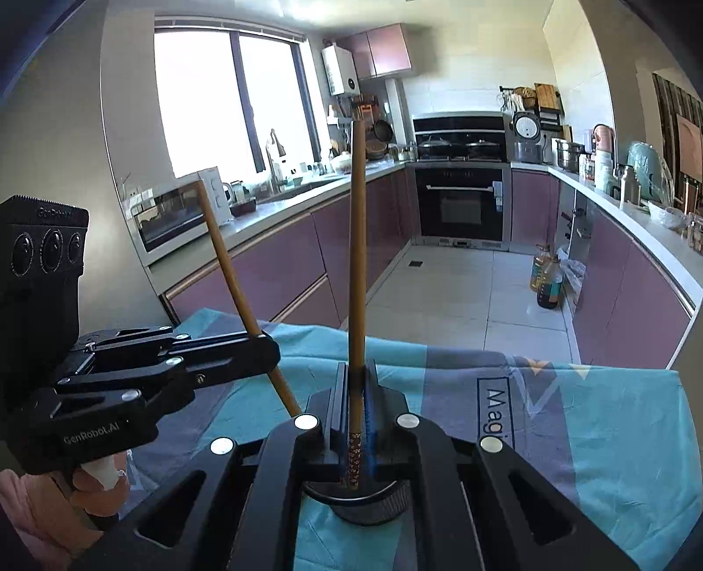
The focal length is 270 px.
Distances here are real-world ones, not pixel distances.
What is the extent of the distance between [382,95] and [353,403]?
3.115 meters

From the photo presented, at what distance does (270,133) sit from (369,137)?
1.553m

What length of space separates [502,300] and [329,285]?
3.775 feet

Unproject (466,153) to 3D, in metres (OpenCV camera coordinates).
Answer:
(1.004, -1.335, 1.968)

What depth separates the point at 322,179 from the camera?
179.2cm

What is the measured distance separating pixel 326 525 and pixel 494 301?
173.6 cm

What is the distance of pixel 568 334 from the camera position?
3.855ft

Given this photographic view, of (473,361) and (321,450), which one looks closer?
(321,450)

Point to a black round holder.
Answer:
[374, 505]

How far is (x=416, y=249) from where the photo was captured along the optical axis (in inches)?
98.27

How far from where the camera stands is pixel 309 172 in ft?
6.266

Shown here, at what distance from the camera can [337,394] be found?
9.5 cm

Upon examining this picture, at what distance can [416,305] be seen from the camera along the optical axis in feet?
5.726

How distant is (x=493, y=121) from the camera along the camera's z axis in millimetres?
1824

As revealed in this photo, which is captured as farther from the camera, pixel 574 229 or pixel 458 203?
pixel 458 203

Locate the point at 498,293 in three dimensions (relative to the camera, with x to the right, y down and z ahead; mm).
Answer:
(999, -73, 1676)

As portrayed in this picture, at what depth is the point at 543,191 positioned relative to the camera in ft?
5.464

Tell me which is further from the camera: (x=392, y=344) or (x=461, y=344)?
(x=461, y=344)
